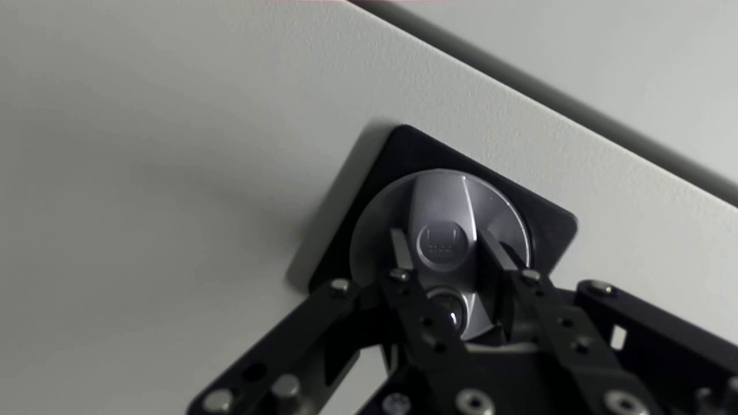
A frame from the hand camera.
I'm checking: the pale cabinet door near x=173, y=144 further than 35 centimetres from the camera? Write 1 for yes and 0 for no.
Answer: 0
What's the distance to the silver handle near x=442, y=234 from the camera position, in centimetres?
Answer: Close to 16.0 centimetres.
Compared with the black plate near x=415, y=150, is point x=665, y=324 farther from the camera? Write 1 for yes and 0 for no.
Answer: 0
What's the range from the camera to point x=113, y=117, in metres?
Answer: Somewhere near 0.174 metres.
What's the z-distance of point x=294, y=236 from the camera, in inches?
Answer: 6.8 inches or so.
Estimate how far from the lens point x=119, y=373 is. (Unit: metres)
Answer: Looks like 0.189 metres.
